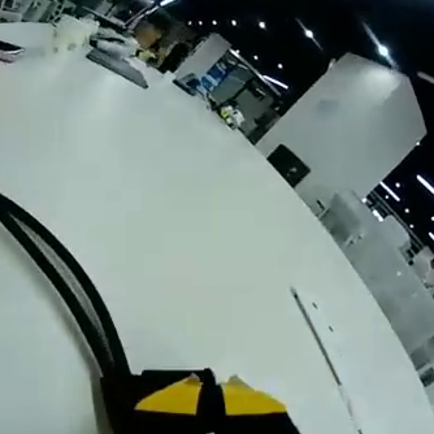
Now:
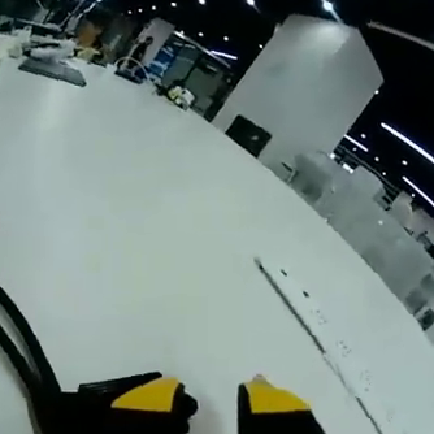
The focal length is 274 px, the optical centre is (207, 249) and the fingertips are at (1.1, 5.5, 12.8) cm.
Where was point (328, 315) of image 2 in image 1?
[345, 350]
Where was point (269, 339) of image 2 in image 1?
[298, 363]
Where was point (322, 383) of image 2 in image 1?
[332, 410]
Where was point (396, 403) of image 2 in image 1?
out of view
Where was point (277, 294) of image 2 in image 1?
[307, 324]
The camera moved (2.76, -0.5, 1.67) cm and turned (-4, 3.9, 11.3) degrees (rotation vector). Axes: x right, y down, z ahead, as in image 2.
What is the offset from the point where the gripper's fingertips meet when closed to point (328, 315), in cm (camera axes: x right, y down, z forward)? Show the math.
In image 1: (345, 350)
Lens distortion: too large to triangulate
Depth by eye: about 27.9 cm
Right of the camera: about 13.5 cm
Down from the camera: about 7.4 cm
Offset = (right, down, depth) - fingertips = (13.5, 7.4, 27.9) - (1.1, 5.5, 12.8) = (12.4, 1.9, 15.1) cm
Would closing now pinch that exact spot? no
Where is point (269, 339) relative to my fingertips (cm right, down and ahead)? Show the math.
In image 1: (298, 363)
Lens distortion: too large to triangulate
Depth by eye: about 19.4 cm
Right of the camera: about 4.7 cm
Down from the camera: about 6.8 cm
Offset = (right, down, depth) - fingertips = (4.7, 6.8, 19.4) - (1.1, 5.5, 12.8) = (3.6, 1.3, 6.6) cm
Would closing now pinch that exact spot? no
